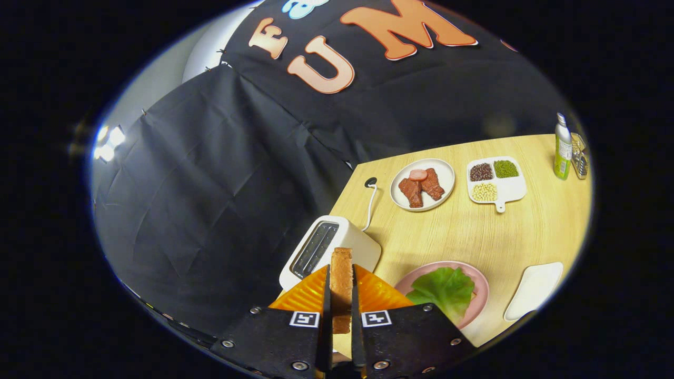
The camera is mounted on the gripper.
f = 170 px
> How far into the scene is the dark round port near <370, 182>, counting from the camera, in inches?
26.1 in
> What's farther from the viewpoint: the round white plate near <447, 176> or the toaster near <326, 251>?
The round white plate
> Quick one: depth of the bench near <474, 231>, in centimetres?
28.2 cm
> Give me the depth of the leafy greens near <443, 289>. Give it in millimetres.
226 mm
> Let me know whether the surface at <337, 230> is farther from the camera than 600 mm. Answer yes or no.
No
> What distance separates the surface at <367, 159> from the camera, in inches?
41.3 in
